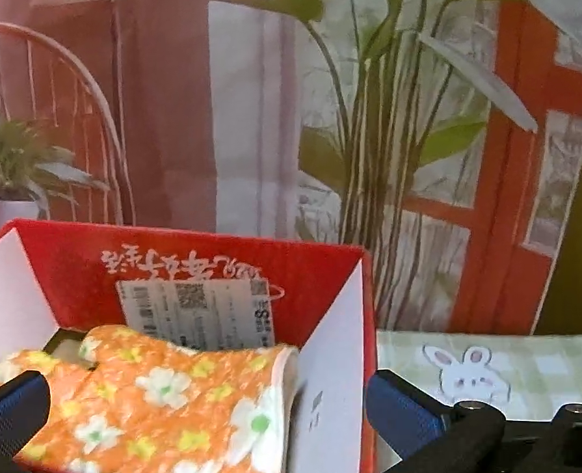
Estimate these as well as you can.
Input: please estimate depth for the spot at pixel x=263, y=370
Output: 29.1 centimeters
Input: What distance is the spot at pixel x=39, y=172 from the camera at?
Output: 56.8 centimeters
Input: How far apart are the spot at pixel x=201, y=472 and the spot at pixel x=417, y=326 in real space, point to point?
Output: 35.1 centimeters
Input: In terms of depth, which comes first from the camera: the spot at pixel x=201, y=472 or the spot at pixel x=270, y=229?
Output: The spot at pixel x=201, y=472
